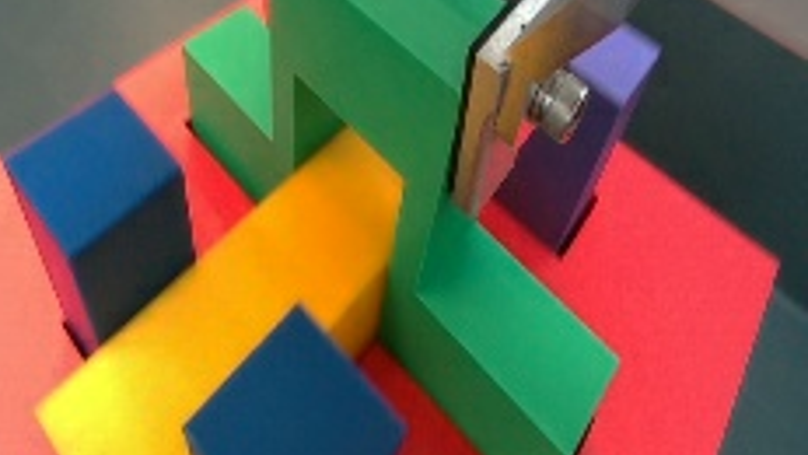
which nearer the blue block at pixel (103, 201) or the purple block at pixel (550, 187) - The blue block.
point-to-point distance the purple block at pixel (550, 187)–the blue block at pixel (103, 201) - 5.7 inches.
